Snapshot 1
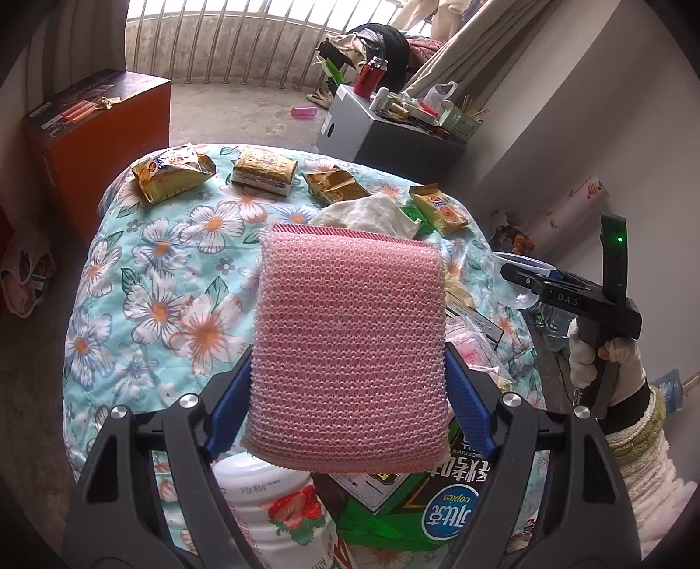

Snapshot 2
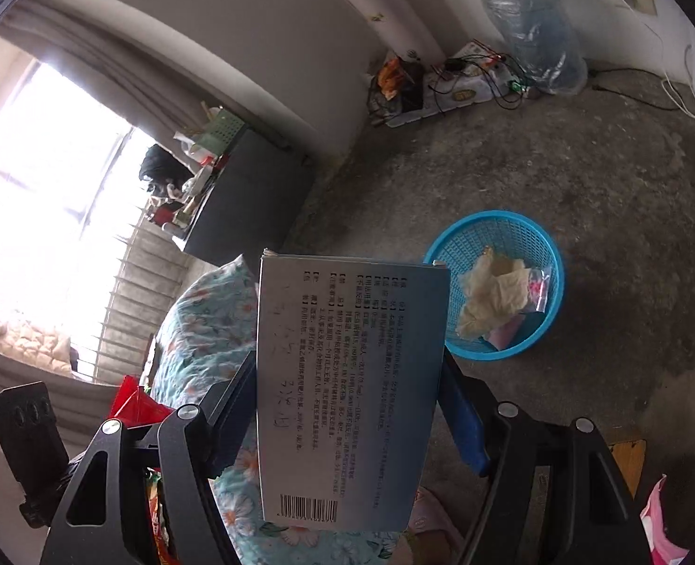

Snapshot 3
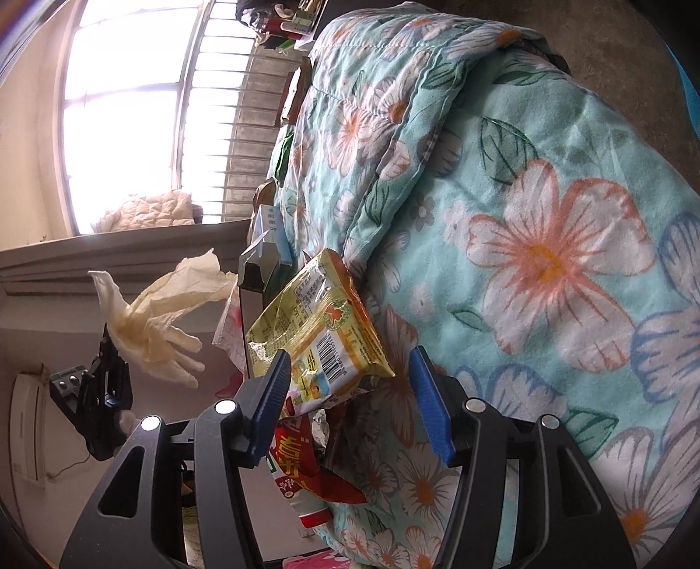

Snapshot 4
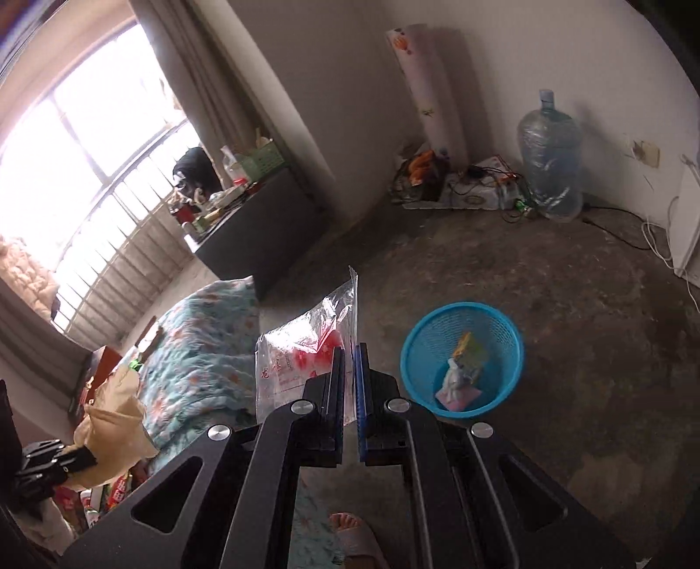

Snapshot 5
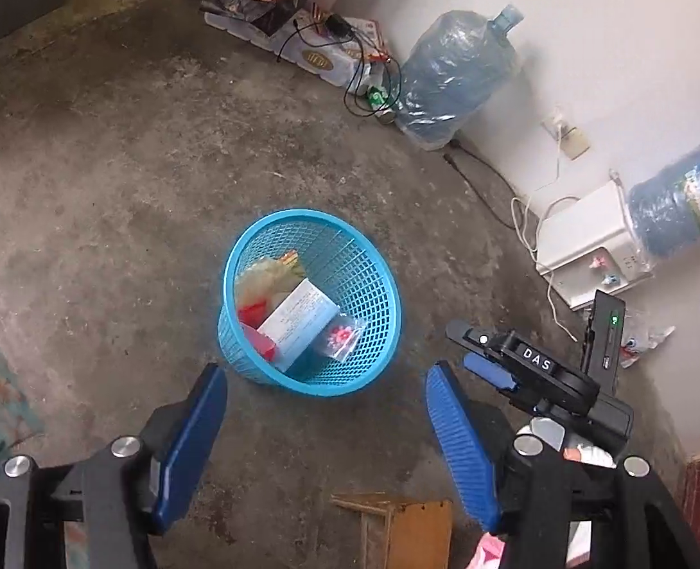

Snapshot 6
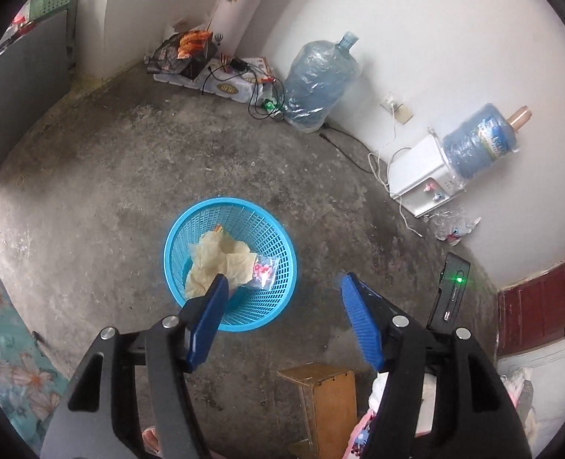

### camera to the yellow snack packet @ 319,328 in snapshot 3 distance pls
5.5 in

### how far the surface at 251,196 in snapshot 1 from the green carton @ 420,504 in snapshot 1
13.8 in

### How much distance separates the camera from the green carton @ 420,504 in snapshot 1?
6.0 in

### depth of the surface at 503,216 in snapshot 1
56.7 in

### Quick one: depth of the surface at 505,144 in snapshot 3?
3.0 in

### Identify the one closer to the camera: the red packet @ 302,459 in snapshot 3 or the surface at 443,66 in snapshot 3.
the surface at 443,66 in snapshot 3

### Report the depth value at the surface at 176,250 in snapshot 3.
52.0 in

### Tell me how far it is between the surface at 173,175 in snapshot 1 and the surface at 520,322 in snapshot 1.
20.6 in

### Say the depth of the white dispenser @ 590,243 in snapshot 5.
41.9 in

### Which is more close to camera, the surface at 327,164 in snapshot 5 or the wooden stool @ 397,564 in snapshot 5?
the wooden stool @ 397,564 in snapshot 5

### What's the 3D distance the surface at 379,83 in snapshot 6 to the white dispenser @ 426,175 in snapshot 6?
19.8 in

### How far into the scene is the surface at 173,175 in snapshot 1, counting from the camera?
9.3 in

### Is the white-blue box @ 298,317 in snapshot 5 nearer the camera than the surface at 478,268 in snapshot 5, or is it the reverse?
the white-blue box @ 298,317 in snapshot 5

